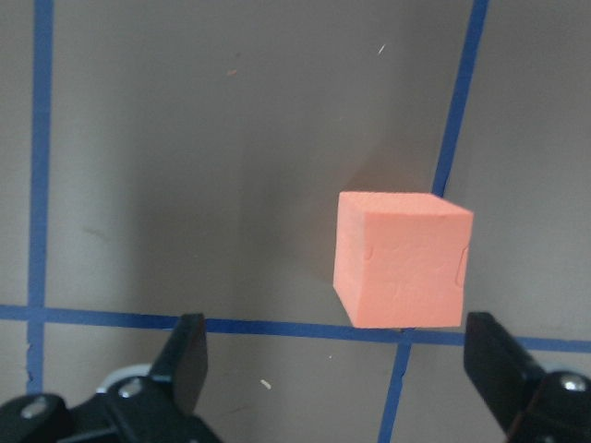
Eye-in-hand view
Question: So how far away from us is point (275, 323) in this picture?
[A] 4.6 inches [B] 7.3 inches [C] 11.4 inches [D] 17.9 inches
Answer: C

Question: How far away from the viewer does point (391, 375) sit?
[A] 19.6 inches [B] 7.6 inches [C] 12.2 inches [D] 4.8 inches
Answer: C

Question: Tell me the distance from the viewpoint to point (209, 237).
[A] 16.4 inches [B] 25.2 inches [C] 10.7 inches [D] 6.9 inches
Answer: C

